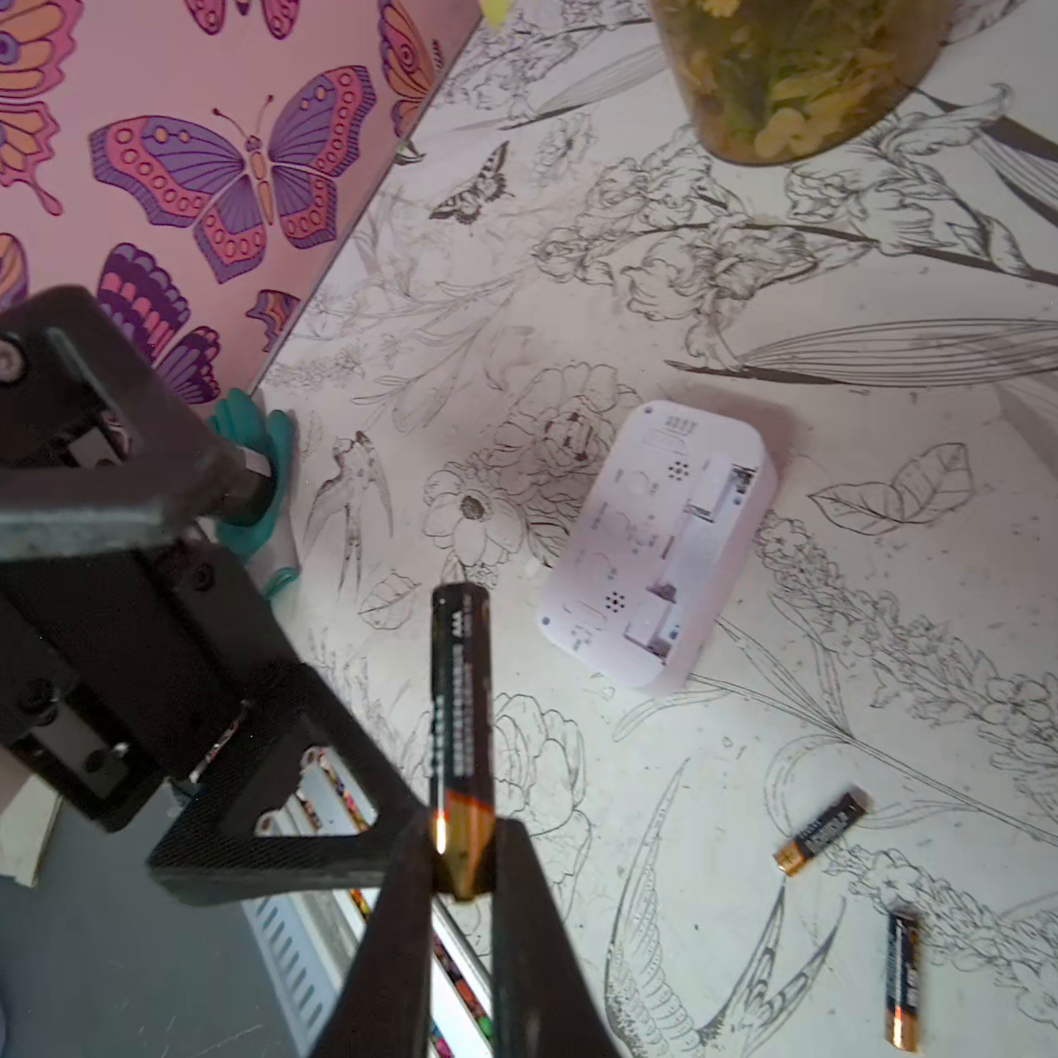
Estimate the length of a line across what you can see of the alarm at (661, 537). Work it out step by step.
Real span: about 13.6 cm
Edges: (596, 671), (721, 415)
Apparent span = sqrt((721 - 596)^2 + (671 - 415)^2) = 285 px
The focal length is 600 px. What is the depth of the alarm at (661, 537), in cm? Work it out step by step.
Depth = focal length * real span / apparent span = 600 * 13.6 / 285 = 28.6 cm
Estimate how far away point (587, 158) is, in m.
0.466
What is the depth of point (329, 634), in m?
0.472
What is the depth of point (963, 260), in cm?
30.2
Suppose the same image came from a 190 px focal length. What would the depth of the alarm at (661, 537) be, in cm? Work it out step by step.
Depth = focal length * real span / apparent span = 190 * 13.6 / 285 = 9.1 cm
